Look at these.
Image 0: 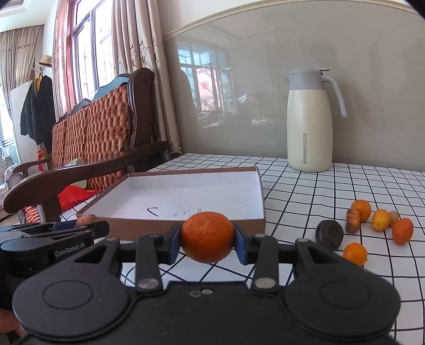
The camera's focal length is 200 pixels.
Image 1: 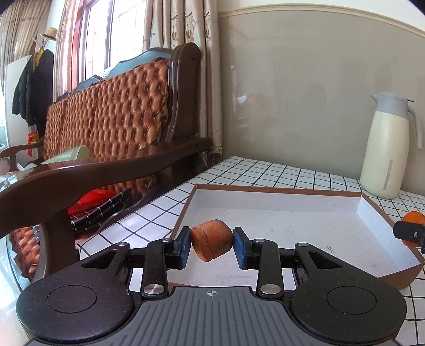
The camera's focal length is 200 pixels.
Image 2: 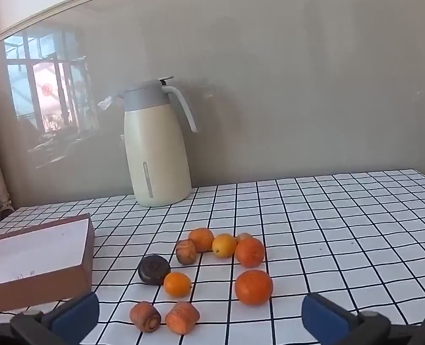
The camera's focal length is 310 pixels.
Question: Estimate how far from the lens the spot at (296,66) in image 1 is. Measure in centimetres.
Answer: Its depth is about 50.6 centimeters.

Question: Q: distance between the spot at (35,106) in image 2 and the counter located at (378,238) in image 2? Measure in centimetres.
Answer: About 88.0 centimeters apart.

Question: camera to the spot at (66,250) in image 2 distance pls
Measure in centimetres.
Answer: I'd estimate 50.0 centimeters.

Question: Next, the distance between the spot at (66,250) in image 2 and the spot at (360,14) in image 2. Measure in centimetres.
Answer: approx 81.6 centimeters

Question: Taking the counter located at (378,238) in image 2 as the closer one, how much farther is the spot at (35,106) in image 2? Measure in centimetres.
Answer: Approximately 39.4 centimeters.

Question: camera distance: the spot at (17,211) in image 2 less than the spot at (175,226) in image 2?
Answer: no

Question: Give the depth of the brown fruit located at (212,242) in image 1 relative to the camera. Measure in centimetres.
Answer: Maybe 13.2 centimeters.

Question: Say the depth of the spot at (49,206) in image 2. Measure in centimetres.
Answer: The camera is 75.2 centimeters from the spot at (49,206) in image 2.

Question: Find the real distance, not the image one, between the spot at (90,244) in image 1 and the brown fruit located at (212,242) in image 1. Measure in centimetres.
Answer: Best guess: 22.7 centimeters.

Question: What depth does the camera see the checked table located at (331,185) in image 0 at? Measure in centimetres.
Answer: The checked table located at (331,185) in image 0 sits about 39.1 centimeters away.

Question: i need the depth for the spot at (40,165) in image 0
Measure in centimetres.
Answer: I'd estimate 180.1 centimeters.

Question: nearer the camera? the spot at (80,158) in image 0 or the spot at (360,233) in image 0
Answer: the spot at (360,233) in image 0

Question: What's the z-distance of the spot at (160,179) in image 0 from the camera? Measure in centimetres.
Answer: 48.5 centimeters from the camera.

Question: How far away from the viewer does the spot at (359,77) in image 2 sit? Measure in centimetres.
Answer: Roughly 67.6 centimeters from the viewpoint.

